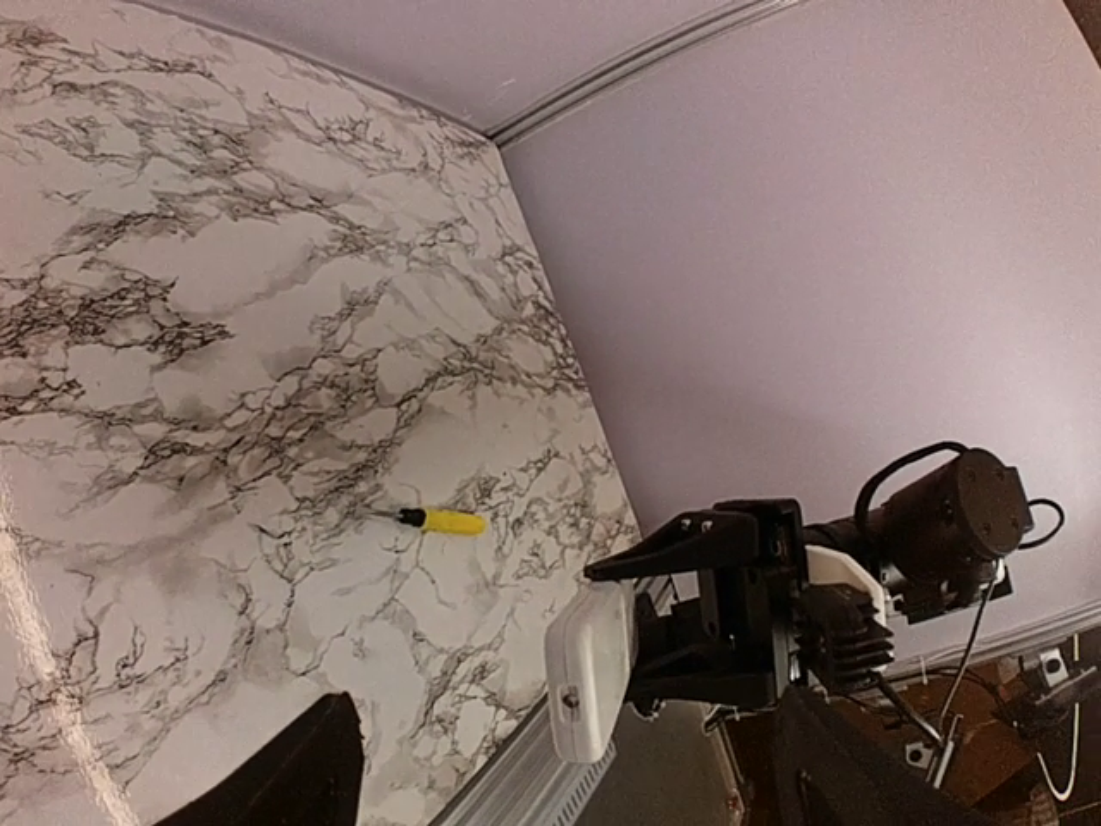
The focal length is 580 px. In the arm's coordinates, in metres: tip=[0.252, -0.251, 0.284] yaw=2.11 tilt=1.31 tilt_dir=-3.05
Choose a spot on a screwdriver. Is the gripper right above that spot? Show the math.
Screwdriver: pixel (434, 520)
Where the gripper would land: (114, 706)
Gap right in the picture ~ 0.205 m
Gap up in the picture ~ 0.200 m
Picture right, in the arm's axes = (cos(yaw), sin(yaw)) = (cos(2.11), sin(2.11)) = (-0.513, 0.858)
Picture up, in the arm's axes = (-sin(yaw), cos(yaw)) = (-0.858, -0.513)
Move = gap right * picture right + gap up * picture up = 0.205 * (-0.513, 0.858) + 0.200 * (-0.858, -0.513) = (-0.277, 0.073) m
Target = tip + move = (0.252, -0.251) + (-0.277, 0.073) = (-0.025, -0.178) m
Distance to move = sqrt((-0.277)**2 + 0.073**2) = 0.286 m
Lined up (within 0.02 m)? 0.286 >= 0.02, so no
